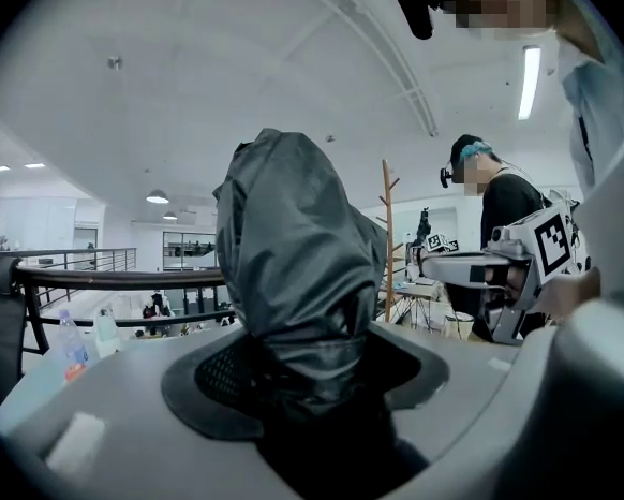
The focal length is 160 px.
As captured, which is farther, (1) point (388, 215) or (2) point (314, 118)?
(2) point (314, 118)

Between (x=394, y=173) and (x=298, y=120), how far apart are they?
221.5 centimetres

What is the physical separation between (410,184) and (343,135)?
171.5cm

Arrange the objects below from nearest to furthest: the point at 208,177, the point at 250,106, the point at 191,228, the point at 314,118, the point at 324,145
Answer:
1. the point at 250,106
2. the point at 314,118
3. the point at 324,145
4. the point at 208,177
5. the point at 191,228

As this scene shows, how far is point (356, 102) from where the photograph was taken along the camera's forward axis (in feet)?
6.792

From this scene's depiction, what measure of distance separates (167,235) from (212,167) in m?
3.012

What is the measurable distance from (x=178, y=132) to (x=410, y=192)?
476.5cm

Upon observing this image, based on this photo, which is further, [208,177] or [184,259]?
[184,259]

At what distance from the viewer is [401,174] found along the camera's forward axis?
2.923 meters

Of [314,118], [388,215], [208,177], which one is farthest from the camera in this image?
[208,177]

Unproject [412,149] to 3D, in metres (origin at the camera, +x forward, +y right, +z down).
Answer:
(2.694, 2.081, -2.047)

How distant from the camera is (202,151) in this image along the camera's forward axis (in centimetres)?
290.4

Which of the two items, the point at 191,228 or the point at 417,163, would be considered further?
the point at 191,228

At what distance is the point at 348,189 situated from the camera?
3.886 meters

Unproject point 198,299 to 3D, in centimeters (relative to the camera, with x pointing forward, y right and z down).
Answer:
(650.5, -525.9, 238.3)

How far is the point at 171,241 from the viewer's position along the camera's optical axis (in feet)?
14.911

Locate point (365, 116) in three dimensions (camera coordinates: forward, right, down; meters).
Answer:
(2.379, 0.995, -2.455)

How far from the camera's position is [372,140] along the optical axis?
120.25 inches

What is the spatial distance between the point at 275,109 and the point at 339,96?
112.4cm

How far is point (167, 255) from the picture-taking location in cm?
452.6

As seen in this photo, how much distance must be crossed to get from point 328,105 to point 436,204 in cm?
373.1

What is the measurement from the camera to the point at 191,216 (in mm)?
4756

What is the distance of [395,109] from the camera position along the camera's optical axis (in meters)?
2.102
